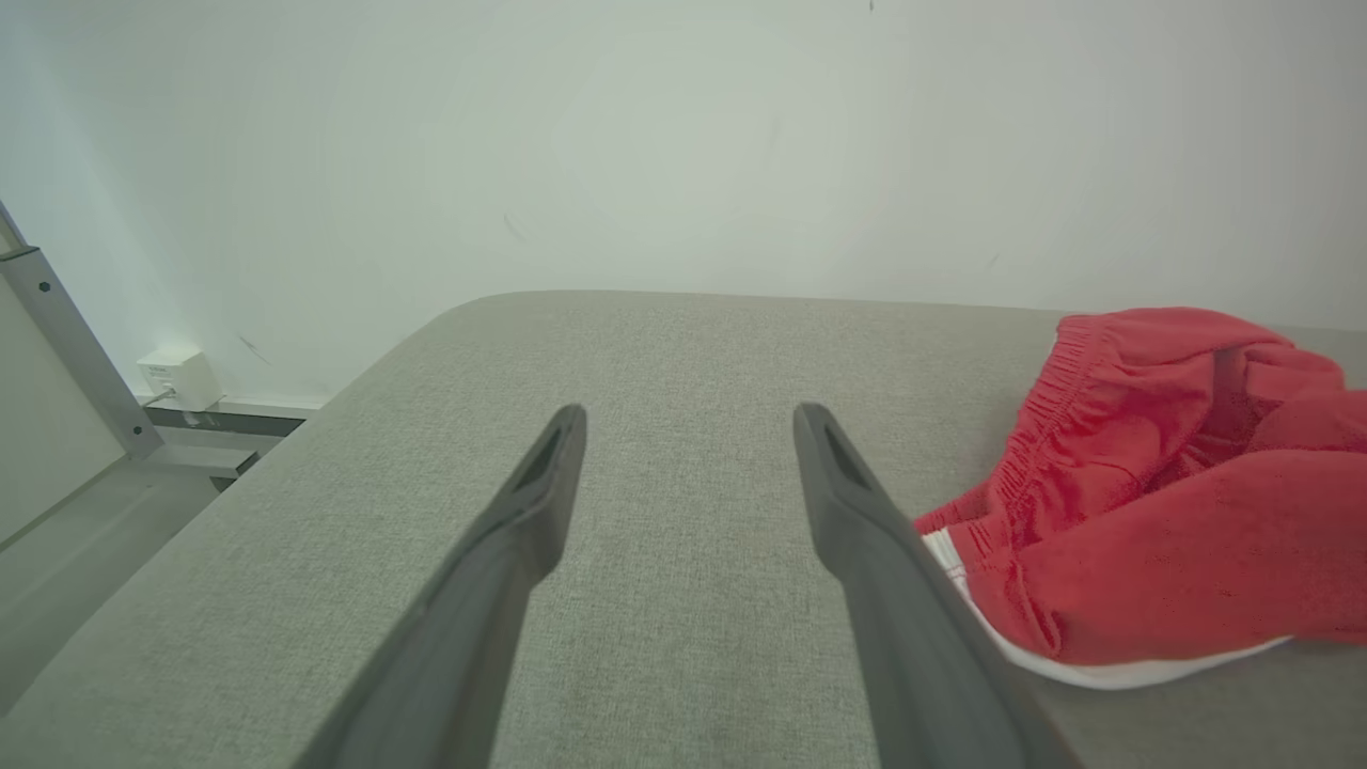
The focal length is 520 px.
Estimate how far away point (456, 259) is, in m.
0.676
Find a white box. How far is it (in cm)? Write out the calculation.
Pixel: (175, 377)
Endpoints: (164, 348), (200, 410)
Size in the image = √((200 − 164)² + (410 − 348)²) = 72 px
True size ≈ 11.4 cm
Distance from the camera = focal length × true size ÷ size in the image = 520 × 11.4 ÷ 72 = 82.3 cm
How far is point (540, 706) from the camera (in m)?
0.188
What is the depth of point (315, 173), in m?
0.640
